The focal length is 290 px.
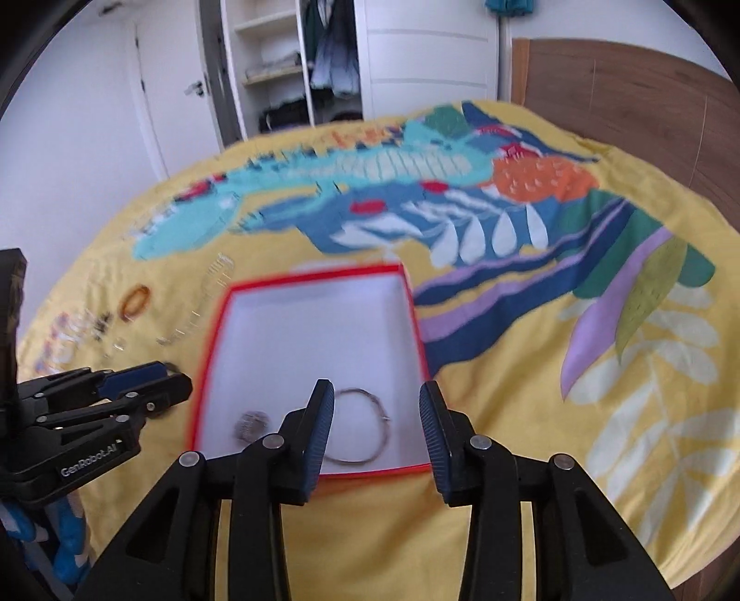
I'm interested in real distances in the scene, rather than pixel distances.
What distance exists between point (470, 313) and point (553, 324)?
9.5 centimetres

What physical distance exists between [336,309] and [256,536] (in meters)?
0.279

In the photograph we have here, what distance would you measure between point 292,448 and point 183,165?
2.456 meters

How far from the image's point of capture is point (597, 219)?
11.93 inches

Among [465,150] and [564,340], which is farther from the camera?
[465,150]

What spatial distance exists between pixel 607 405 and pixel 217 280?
501 mm

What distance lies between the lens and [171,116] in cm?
127.2

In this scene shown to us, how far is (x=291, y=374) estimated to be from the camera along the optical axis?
0.871 ft

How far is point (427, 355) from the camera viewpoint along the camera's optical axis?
0.863ft

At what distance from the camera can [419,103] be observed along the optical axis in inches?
46.20

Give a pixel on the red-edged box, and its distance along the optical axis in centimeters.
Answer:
[412, 334], 25.6 centimeters

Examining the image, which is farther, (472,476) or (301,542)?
(301,542)

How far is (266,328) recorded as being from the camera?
0.306 metres

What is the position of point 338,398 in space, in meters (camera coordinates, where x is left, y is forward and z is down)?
(0.034, 0.246, 0.074)

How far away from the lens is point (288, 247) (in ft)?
1.305

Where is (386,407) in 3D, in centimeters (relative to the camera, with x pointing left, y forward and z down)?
(-0.9, 23.7, 7.8)

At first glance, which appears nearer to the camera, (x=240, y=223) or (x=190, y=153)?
(x=240, y=223)

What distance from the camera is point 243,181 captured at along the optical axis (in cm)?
63.7
